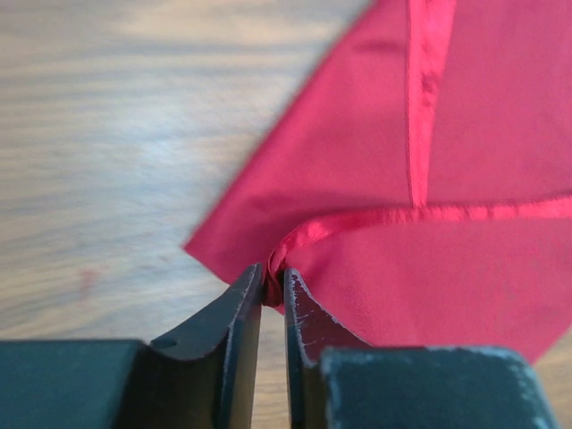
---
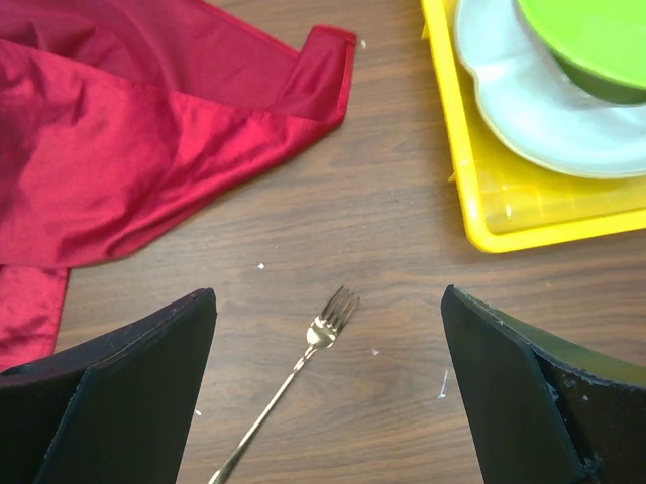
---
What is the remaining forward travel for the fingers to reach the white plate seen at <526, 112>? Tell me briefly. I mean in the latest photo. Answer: Something like 17.5 cm.
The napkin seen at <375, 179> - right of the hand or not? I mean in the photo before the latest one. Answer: Yes.
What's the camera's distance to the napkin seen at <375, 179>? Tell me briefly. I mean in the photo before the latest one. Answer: Somewhere near 20.2 cm.
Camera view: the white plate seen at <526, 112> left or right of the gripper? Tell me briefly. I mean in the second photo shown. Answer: Going by the photo, right.
